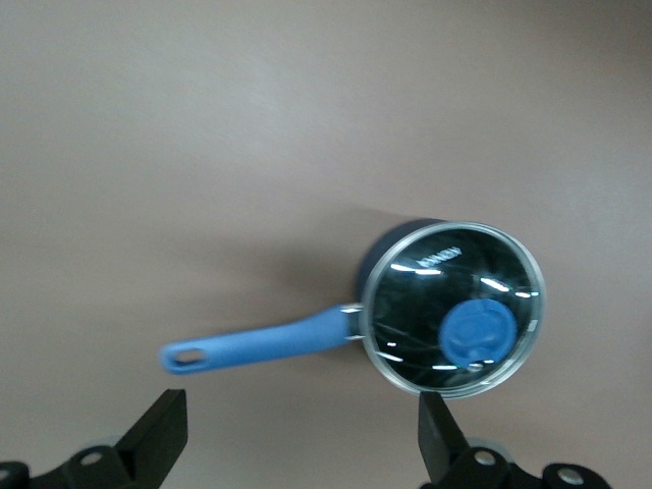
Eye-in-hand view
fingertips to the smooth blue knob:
21 cm
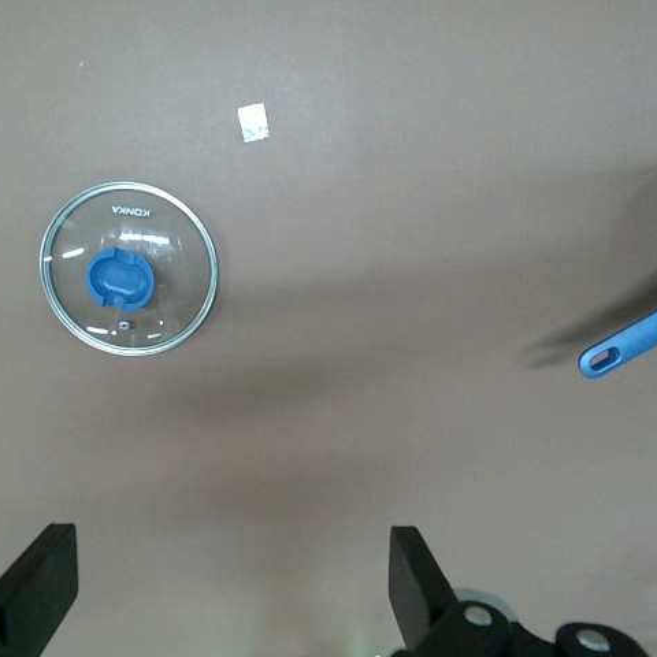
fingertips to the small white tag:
42 cm
